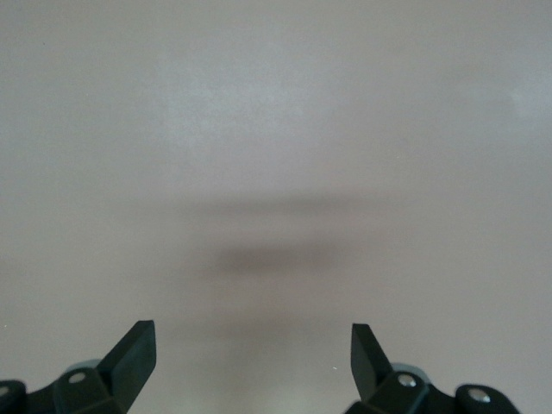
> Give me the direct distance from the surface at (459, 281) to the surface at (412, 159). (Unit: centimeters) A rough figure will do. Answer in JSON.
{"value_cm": 24}
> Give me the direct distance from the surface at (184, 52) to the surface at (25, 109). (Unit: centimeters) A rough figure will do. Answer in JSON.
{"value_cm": 25}
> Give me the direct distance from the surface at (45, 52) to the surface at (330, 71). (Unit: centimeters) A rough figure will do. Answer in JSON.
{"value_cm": 41}
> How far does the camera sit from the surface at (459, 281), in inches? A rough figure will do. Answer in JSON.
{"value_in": 23}
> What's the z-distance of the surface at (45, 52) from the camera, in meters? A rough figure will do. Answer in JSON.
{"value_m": 0.47}
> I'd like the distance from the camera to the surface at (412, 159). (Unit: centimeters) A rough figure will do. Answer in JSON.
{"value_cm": 54}
